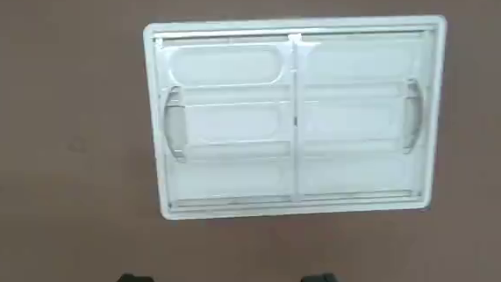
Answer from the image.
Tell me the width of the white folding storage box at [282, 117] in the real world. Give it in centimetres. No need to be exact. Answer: 28 cm
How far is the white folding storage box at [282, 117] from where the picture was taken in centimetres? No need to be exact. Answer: 50 cm
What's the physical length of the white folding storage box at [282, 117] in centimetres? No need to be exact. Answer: 42 cm
